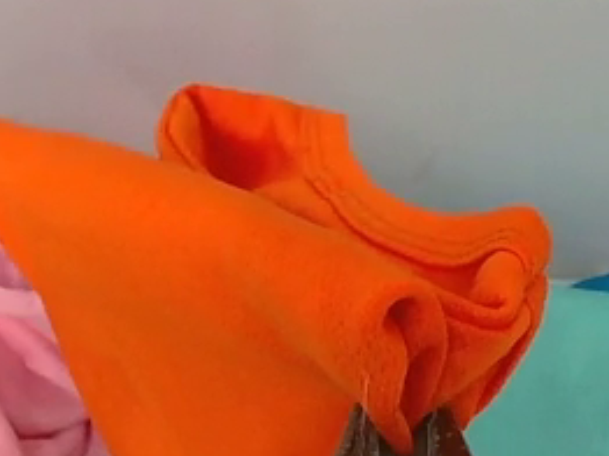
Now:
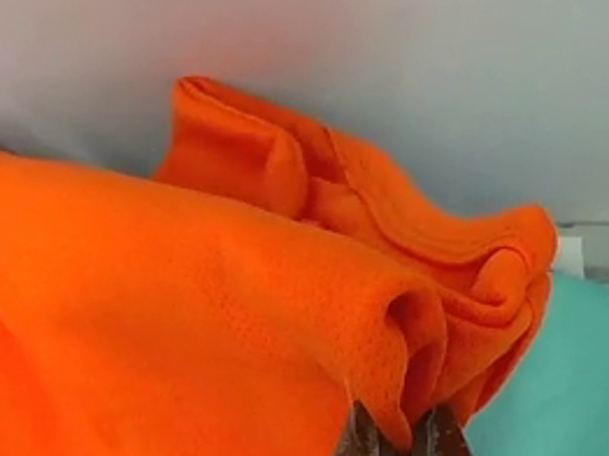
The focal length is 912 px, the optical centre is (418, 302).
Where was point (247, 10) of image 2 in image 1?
[467, 110]
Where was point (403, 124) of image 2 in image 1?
[539, 193]
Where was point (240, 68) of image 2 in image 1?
[447, 150]
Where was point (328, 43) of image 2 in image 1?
[510, 133]
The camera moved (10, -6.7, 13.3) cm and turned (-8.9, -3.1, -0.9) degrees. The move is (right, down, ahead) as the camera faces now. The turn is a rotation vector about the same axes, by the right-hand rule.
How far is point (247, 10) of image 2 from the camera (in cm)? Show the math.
Match in image 1: (467, 110)
Lens distortion: small
With the camera's turn undone = (467, 110) rotated by (8.9, 3.1, 0.9) degrees = (525, -44)
Disparity in x = 525 - 247 = 278 px
Pixels from centre = 525 - 418 = 107 px
Depth = (focal length × move right - pixels from centre × move ahead) / disparity = (912 × 10 - 107 × 13.3) / 278 = (9120 - 1423.1) / 278 = 7696.9 / 278 = 27.7 cm
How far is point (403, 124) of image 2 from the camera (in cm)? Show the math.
Match in image 1: (539, 193)
Lens distortion: small
With the camera's turn undone = (539, 193) rotated by (8.9, 3.1, 0.9) degrees = (597, 46)
Disparity in x = 597 - 403 = 194 px
Pixels from centre = 597 - 418 = 179 px
Depth = (focal length × move right - pixels from centre × move ahead) / disparity = (912 × 10 - 179 × 13.3) / 194 = (9120 - 2380.7) / 194 = 6739.3 / 194 = 34.7 cm
